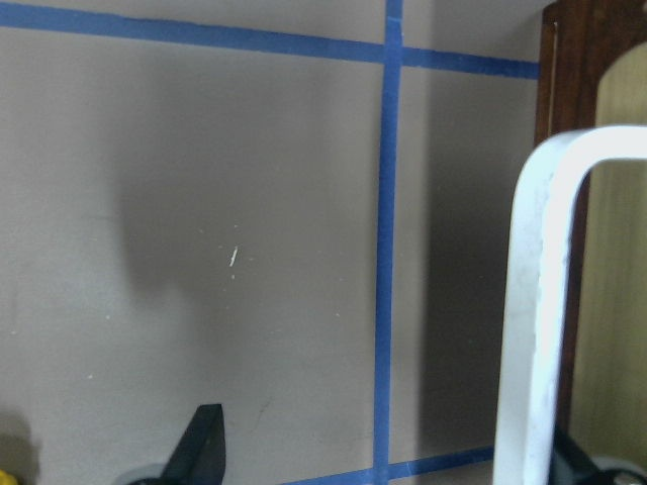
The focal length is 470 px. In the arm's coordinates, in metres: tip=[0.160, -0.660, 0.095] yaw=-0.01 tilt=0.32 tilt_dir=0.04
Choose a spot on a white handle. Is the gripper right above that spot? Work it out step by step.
White handle: pixel (535, 303)
Going straight down, the gripper lands at: (295, 335)
Error right in the image ~ 0.042 m
Error up in the image ~ 0.041 m
Image right, in the arm's axes = (cos(yaw), sin(yaw)) = (cos(-0.01), sin(-0.01)) = (1.000, -0.010)
Image up, in the arm's axes = (-sin(yaw), cos(yaw)) = (0.010, 1.000)
Move = error right * image right + error up * image up = 0.042 * (1.000, -0.010) + 0.041 * (0.010, 1.000) = (0.042, 0.041) m
New position = tip + move = (0.160, -0.660) + (0.042, 0.041) = (0.202, -0.619) m
Distance to move = sqrt(0.042**2 + 0.041**2) = 0.059 m
Lined up (within 0.02 m)? 0.059 >= 0.02, so no
